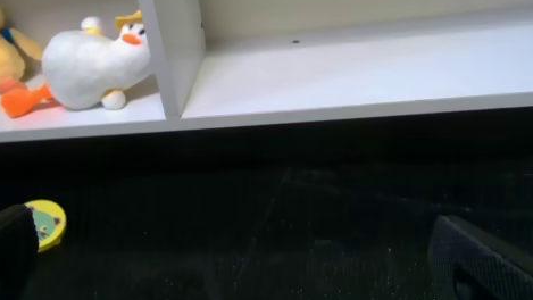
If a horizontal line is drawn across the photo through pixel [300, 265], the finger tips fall above it.
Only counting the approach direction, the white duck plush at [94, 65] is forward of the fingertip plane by 0.243 m.
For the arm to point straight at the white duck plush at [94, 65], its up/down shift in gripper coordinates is 0.059 m down.
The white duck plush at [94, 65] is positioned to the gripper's left.
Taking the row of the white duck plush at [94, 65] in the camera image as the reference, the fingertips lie below it.
